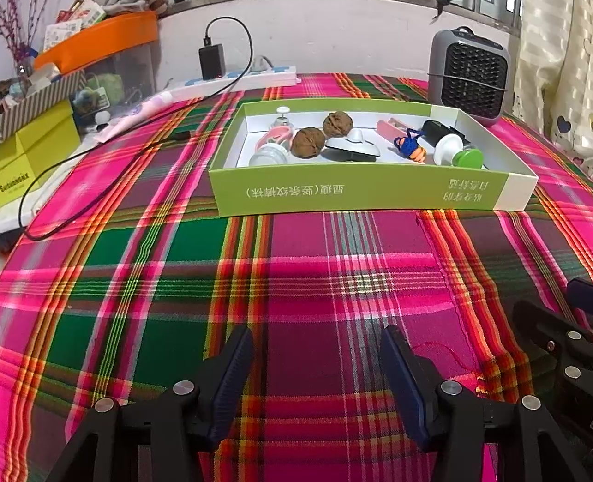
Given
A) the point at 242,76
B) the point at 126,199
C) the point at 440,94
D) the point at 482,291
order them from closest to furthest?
the point at 482,291 → the point at 126,199 → the point at 440,94 → the point at 242,76

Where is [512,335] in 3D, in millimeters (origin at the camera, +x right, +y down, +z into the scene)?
(112, 48, 111)

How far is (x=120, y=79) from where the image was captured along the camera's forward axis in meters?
0.423

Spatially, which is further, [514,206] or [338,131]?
[338,131]

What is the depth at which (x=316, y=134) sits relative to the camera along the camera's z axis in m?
0.222

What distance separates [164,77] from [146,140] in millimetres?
414

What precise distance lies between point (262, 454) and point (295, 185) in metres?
0.140

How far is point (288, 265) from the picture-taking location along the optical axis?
0.155 meters

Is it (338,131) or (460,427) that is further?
(338,131)

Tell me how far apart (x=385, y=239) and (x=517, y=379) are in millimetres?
111

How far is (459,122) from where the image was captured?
0.261m

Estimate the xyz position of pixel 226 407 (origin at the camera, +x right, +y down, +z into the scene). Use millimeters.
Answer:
(-22, 50, 74)

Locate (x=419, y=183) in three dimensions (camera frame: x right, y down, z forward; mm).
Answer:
(77, -37, 165)

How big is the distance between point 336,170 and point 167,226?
0.395 ft

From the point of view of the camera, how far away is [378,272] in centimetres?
14.8

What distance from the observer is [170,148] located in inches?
11.10

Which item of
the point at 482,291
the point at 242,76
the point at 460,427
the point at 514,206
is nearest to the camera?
the point at 460,427

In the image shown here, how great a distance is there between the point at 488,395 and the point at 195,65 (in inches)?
30.08

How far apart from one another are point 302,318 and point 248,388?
0.138 feet

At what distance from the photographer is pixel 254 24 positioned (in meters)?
0.509

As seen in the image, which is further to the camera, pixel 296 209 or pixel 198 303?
pixel 296 209

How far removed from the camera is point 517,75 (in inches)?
19.28

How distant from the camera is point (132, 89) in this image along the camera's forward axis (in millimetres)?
472
